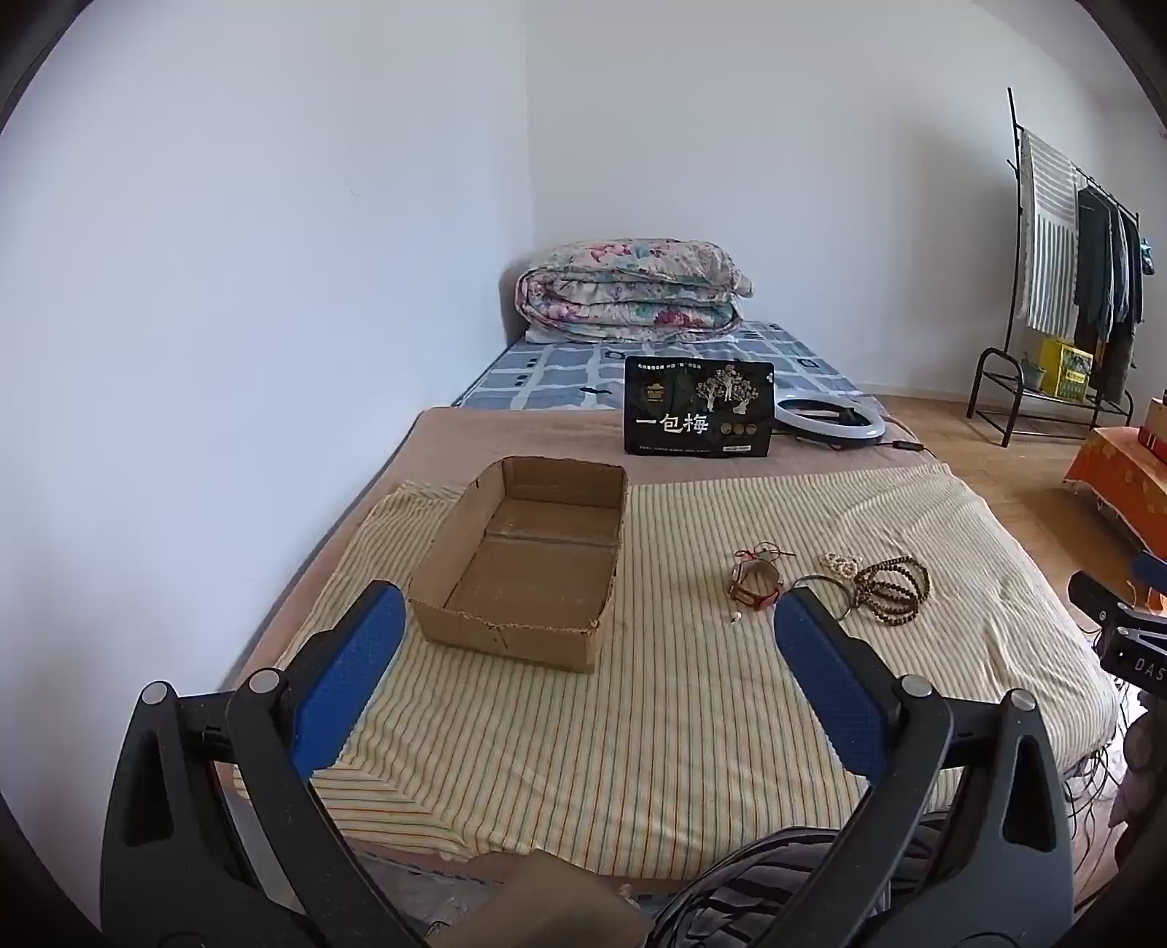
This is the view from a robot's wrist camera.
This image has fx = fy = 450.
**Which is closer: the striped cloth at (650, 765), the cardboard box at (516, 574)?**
Looks like the striped cloth.

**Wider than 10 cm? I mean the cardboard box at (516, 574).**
yes

